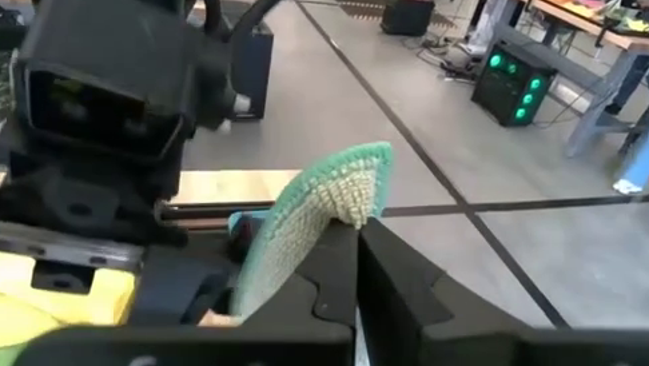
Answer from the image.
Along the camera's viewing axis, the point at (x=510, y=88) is 369 centimeters out.
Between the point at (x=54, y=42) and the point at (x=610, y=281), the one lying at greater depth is the point at (x=610, y=281).
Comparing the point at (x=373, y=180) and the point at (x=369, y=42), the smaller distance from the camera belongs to the point at (x=373, y=180).
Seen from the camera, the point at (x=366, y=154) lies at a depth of 11 centimeters.
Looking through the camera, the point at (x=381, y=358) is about 9 centimeters away.
